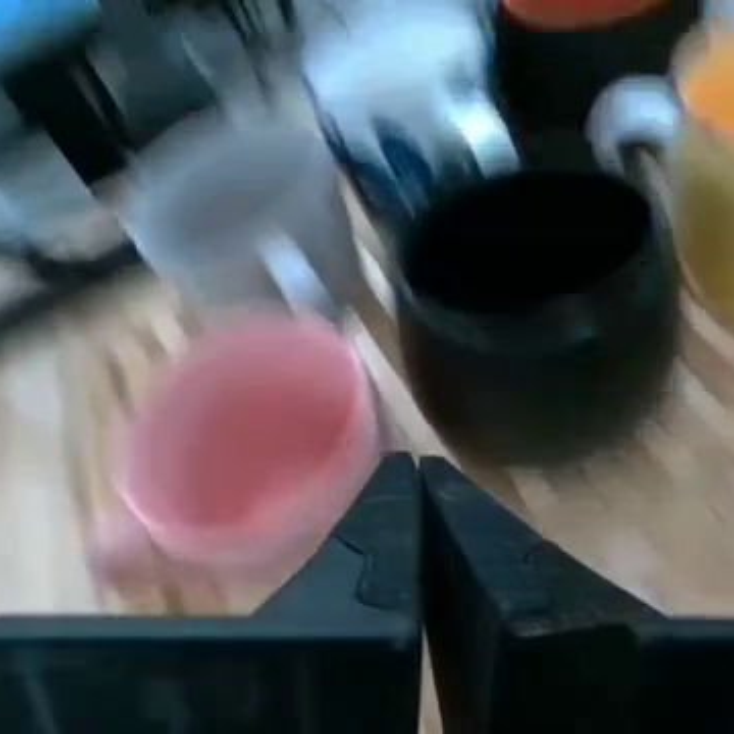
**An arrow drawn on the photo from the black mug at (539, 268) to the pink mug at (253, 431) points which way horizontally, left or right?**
left

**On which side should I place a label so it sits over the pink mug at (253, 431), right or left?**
left

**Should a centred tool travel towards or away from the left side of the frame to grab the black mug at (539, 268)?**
away from

